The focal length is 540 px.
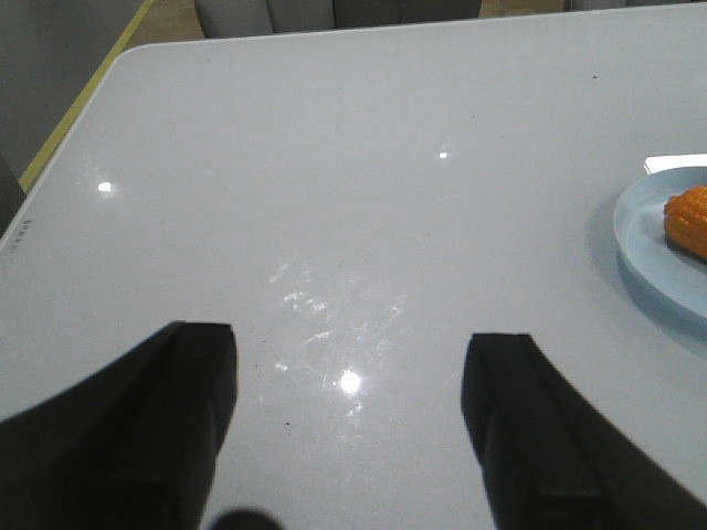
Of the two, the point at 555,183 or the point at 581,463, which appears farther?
the point at 555,183

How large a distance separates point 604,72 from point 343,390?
20.02 inches

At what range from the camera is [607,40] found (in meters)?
0.703

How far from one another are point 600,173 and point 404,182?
18.5 cm

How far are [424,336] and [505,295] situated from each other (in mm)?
75

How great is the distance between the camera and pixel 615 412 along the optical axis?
0.353 metres

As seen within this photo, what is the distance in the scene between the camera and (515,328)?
404 mm

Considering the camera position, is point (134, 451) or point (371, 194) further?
point (371, 194)

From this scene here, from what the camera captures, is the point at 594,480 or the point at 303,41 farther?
the point at 303,41

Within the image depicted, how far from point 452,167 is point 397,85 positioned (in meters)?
0.176

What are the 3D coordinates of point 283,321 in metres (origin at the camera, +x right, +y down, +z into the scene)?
(-0.056, 0.064, 0.426)

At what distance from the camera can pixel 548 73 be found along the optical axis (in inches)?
25.91

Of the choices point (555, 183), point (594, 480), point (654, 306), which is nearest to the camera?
point (594, 480)

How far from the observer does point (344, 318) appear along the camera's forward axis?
42.3 cm

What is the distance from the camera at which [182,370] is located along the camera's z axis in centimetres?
9.7

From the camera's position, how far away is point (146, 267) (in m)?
0.482

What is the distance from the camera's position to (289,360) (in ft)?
1.314

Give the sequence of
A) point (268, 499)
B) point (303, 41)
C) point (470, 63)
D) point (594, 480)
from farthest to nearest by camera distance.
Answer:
point (303, 41), point (470, 63), point (268, 499), point (594, 480)

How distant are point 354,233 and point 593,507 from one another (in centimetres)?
42.2

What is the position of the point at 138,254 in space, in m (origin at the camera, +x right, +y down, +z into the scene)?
(-0.196, 0.013, 0.494)

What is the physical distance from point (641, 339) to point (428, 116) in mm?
332

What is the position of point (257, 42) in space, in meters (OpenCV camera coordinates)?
(-0.139, -0.286, 0.786)

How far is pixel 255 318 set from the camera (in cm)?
43.1
